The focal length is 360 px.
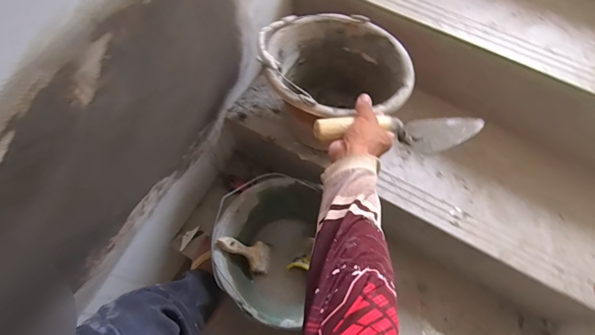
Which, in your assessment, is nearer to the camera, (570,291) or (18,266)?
(18,266)

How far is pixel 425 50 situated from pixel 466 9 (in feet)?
0.354

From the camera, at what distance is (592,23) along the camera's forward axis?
25.89 inches

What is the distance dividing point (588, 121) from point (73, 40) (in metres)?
0.828

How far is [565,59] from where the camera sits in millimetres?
636

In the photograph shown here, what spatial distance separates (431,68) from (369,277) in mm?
505

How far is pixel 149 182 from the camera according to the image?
2.067 ft

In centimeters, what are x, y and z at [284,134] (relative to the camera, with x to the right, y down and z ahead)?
(-2.6, -6.8, 74.5)

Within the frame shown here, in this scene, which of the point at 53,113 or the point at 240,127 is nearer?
the point at 53,113

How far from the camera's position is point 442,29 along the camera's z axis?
67.1cm

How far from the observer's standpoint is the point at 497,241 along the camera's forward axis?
683 millimetres

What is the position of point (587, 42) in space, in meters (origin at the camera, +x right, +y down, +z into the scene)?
(0.522, -0.225, 0.644)

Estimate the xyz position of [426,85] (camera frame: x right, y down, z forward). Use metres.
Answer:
(0.264, -0.168, 0.731)

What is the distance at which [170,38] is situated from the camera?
50.1 centimetres

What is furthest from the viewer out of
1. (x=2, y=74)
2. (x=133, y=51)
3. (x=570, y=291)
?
(x=570, y=291)

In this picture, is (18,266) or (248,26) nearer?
(18,266)

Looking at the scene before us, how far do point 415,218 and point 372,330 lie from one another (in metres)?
0.428

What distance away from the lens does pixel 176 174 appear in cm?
71.4

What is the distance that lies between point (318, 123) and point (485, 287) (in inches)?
23.38

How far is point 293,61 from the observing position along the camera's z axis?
713mm

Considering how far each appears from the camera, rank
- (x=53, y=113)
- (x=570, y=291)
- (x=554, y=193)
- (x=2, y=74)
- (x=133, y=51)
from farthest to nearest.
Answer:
(x=554, y=193), (x=570, y=291), (x=133, y=51), (x=53, y=113), (x=2, y=74)

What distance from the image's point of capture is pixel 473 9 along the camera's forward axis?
0.680 metres

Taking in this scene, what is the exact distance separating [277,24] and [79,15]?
1.194 ft
